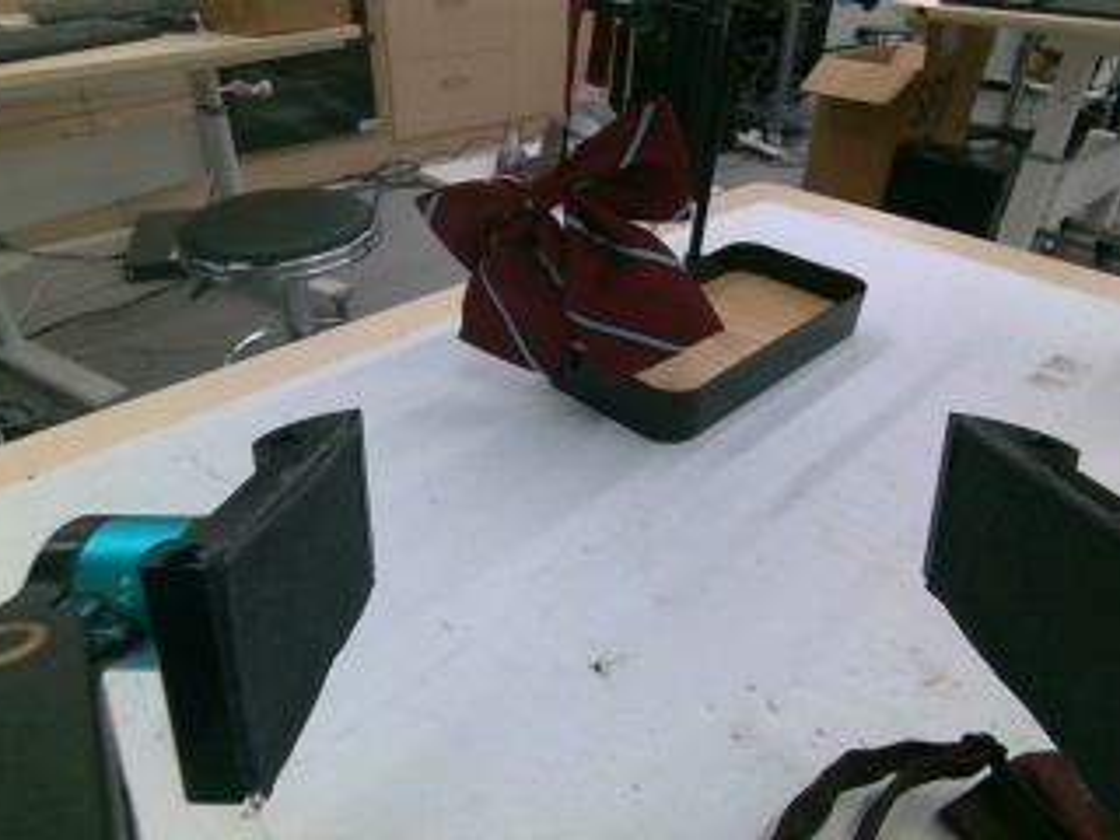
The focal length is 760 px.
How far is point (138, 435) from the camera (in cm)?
36.4
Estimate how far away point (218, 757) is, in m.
0.07
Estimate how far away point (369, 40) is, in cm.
249.5
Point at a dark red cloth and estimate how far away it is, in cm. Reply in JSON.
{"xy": [582, 281], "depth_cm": 34.8}
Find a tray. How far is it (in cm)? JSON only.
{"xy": [789, 302], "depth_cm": 48.8}
